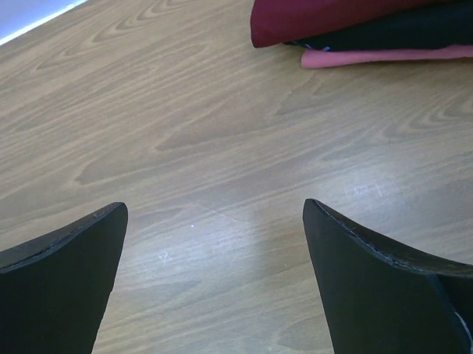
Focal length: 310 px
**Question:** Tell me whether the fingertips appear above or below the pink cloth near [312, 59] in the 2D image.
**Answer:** below

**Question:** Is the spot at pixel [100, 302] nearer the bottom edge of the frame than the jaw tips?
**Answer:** yes

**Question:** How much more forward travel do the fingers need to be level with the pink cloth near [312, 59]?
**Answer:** 18.4 cm

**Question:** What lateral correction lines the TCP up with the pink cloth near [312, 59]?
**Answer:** right by 8.9 cm

